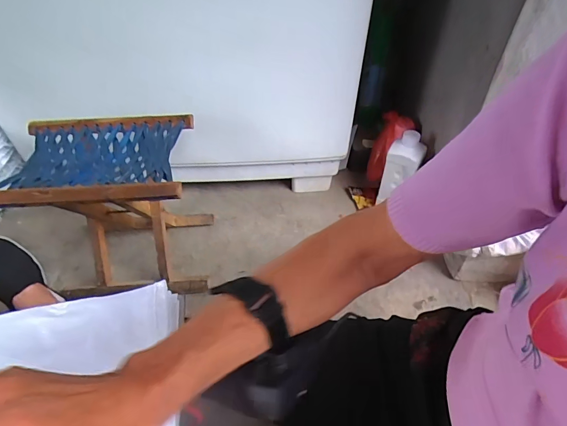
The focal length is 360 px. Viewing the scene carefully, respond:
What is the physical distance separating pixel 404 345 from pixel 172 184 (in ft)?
1.342

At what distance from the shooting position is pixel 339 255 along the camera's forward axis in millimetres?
298

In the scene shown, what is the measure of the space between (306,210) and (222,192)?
0.220 m

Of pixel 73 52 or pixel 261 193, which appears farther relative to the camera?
pixel 261 193

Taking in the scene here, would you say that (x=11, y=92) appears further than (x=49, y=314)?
Yes

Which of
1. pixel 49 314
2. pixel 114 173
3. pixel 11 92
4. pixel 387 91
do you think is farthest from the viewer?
pixel 387 91

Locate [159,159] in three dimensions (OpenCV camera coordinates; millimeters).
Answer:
(-215, -91, 627)

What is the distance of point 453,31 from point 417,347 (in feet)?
3.346

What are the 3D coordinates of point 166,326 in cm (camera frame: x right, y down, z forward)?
(-13.9, 13.4, 42.8)

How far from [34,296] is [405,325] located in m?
0.635

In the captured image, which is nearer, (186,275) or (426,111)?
(186,275)

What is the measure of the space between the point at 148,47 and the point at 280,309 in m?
0.540

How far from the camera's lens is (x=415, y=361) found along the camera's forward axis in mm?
378

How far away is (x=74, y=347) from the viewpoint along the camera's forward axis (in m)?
0.419

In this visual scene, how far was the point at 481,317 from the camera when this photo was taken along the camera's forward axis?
0.403 meters

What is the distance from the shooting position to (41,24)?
2.180 ft

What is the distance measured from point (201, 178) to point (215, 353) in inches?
26.51

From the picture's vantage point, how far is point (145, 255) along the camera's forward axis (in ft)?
2.657

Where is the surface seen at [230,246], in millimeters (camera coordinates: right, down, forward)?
(-120, 76, 821)

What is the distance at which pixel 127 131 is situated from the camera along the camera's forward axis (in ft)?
2.283

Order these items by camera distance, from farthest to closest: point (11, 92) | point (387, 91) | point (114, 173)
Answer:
point (387, 91)
point (11, 92)
point (114, 173)

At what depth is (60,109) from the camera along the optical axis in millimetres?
804

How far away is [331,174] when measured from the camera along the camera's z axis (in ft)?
2.943
